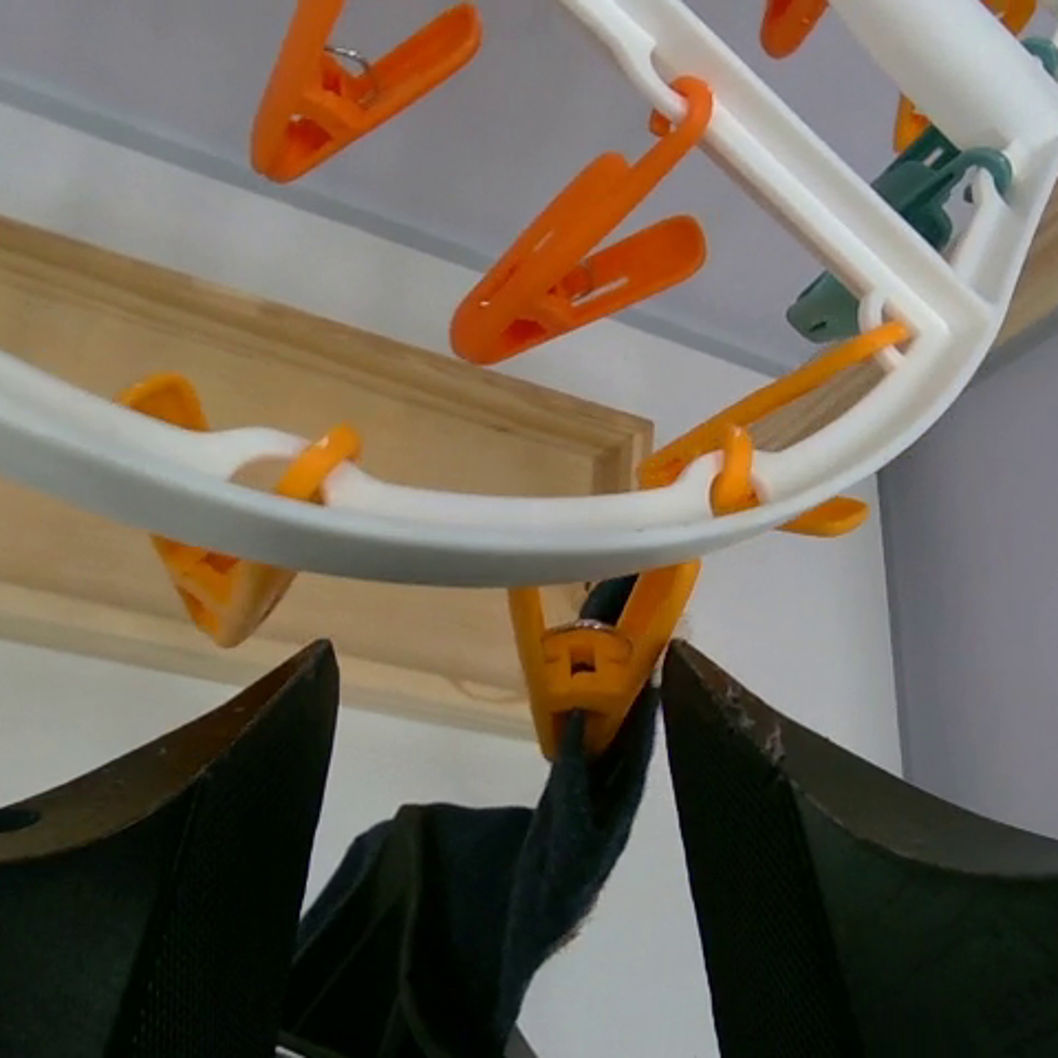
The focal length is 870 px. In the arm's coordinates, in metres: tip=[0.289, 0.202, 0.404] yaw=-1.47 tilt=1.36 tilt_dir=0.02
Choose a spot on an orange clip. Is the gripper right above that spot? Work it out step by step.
Orange clip: at (596, 649)
Spot straight below the gripper: (496, 653)
Gap right in the picture: about 0.009 m
Gap up in the picture: about -0.006 m
Picture right, in the arm's axes = (cos(yaw), sin(yaw)) = (cos(-1.47), sin(-1.47)) = (0.101, -0.995)
Picture up, in the arm's axes = (-sin(yaw), cos(yaw)) = (0.995, 0.101)
Move = gap right * picture right + gap up * picture up = 0.009 * (0.101, -0.995) + (-0.006) * (0.995, 0.101) = (-0.005, -0.010) m
Goal = tip + move = (0.289, 0.202) + (-0.005, -0.010) = (0.284, 0.192) m
Distance to move = sqrt((-0.005)^2 + (-0.010)^2) = 0.011 m
Lined up (within 0.02 m)? 0.011 < 0.02, so yes
